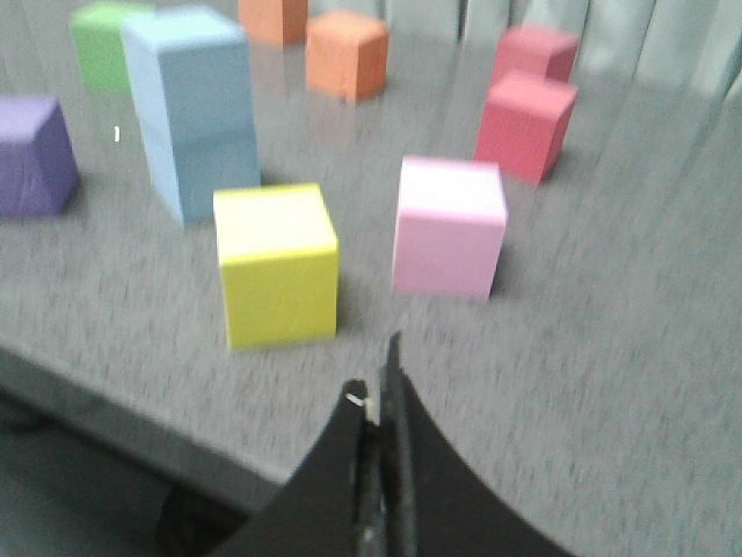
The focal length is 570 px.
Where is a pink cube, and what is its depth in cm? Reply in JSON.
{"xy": [452, 211], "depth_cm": 33.1}
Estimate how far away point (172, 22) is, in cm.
36.3
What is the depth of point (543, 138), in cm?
46.1
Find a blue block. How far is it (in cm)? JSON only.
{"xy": [187, 52], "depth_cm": 33.8}
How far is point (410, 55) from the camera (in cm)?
71.6
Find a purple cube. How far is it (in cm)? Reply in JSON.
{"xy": [39, 176], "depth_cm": 38.2}
